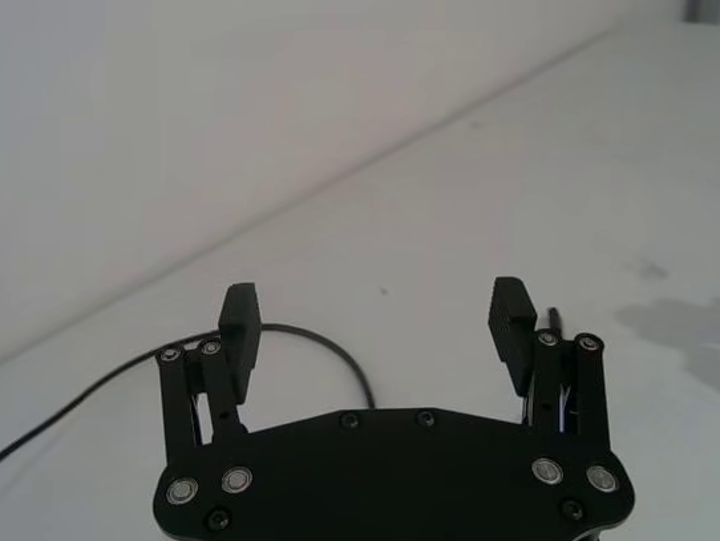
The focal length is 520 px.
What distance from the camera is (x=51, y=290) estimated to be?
1.448 feet

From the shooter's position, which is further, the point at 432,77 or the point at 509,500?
the point at 432,77

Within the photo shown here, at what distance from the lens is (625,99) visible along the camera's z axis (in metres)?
0.75

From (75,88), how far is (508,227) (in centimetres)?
40.8

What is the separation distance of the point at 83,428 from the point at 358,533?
0.35 meters

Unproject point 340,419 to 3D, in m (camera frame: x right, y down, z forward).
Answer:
(-0.004, 0.033, 0.115)

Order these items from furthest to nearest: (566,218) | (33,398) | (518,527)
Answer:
(566,218) > (33,398) > (518,527)

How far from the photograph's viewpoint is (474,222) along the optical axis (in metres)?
0.55

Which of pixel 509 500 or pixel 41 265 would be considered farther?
pixel 41 265

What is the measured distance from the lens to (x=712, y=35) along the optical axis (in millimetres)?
904

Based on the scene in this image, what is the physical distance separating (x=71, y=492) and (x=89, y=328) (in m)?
0.17

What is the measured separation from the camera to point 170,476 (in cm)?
10.4

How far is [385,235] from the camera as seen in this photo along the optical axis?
0.54 meters

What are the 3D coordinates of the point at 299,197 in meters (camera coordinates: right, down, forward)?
(-0.068, -0.082, 0.589)

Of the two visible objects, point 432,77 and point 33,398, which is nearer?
point 33,398

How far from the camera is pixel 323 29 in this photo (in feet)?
1.67

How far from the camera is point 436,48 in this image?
0.63 meters

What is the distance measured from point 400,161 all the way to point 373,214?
127 mm

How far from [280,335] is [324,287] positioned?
0.07m

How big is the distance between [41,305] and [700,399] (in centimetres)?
50.4

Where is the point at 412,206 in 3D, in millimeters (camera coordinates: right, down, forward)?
(59, -71, 586)

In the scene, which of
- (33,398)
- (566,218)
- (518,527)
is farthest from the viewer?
(566,218)

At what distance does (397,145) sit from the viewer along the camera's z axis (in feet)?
2.20
